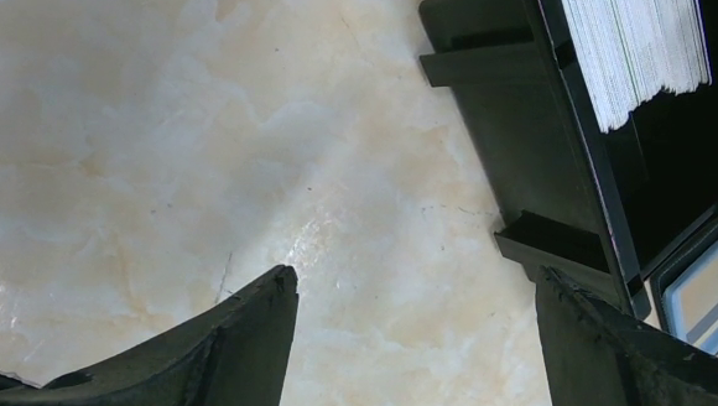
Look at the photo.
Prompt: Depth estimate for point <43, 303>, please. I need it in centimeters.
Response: Close to 17.9 cm.

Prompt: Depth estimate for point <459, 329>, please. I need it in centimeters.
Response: Close to 25.6 cm.

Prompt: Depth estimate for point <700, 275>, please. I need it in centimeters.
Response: Close to 32.1 cm.

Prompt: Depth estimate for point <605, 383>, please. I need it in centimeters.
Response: Close to 8.8 cm.

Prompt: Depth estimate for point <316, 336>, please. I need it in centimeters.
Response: Close to 22.3 cm.

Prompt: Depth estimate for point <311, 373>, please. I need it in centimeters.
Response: Close to 22.6 cm.

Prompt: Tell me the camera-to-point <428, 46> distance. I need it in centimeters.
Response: I'd estimate 22.1 cm.

